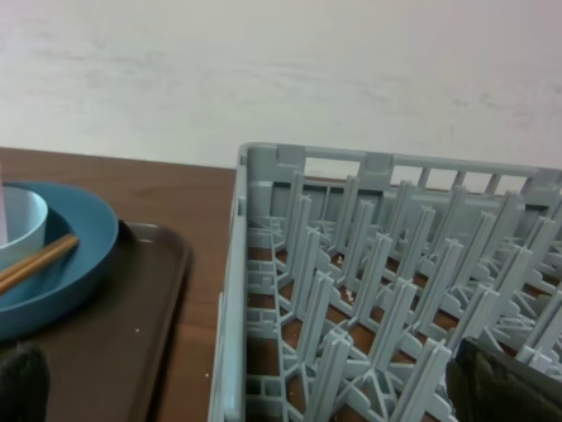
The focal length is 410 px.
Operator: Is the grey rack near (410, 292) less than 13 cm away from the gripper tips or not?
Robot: No.
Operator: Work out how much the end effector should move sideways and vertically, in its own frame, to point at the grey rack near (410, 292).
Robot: Right 10.6 cm / down 7.4 cm.
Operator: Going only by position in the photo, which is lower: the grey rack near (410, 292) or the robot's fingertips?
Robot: The robot's fingertips.
